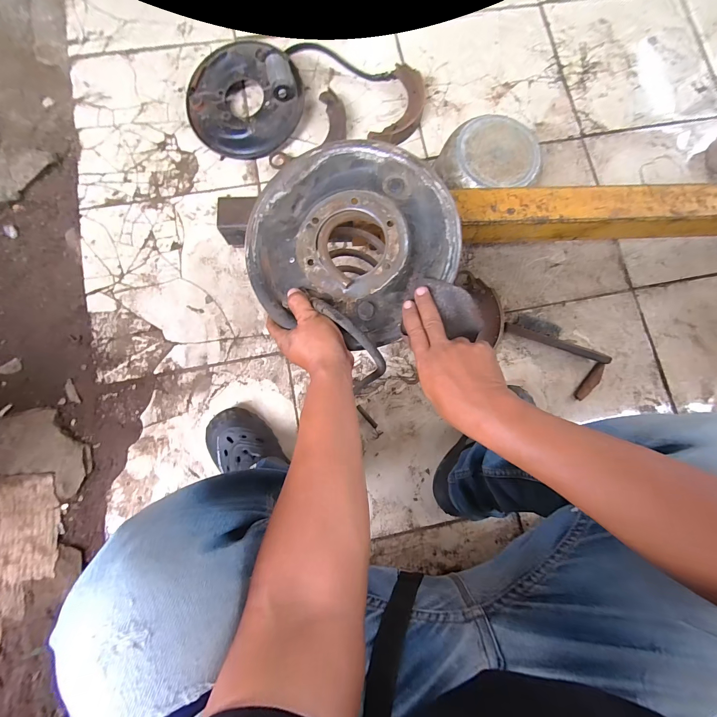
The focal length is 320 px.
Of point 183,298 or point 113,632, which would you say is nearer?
point 113,632

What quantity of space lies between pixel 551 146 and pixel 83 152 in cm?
109.2

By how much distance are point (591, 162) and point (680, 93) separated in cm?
29.9

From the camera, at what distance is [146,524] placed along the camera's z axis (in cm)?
24.6

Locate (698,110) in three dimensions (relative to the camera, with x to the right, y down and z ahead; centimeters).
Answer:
(84.1, -61.4, 79.9)

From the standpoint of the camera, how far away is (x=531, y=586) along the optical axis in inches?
11.98

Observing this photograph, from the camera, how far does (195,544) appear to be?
23.2 centimetres

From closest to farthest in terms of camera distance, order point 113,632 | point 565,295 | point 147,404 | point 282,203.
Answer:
point 113,632 < point 282,203 < point 147,404 < point 565,295

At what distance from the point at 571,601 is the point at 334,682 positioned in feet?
0.74

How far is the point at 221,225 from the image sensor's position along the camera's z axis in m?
0.55

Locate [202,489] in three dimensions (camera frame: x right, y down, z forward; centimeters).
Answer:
(-16.2, 13.6, 33.5)

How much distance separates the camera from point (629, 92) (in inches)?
31.66

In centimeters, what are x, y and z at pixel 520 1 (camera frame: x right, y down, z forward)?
(41.4, -90.9, 82.2)

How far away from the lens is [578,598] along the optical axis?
0.938 ft

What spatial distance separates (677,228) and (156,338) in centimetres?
105.0

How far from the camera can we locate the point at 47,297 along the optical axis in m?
0.69

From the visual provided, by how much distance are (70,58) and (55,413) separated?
2.702 ft

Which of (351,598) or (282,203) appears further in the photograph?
(282,203)

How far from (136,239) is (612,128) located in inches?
45.59

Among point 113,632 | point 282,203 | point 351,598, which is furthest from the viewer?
point 282,203

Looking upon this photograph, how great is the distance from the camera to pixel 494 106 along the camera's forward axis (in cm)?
79.4

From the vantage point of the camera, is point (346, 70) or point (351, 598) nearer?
point (351, 598)

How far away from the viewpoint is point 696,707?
26.6cm
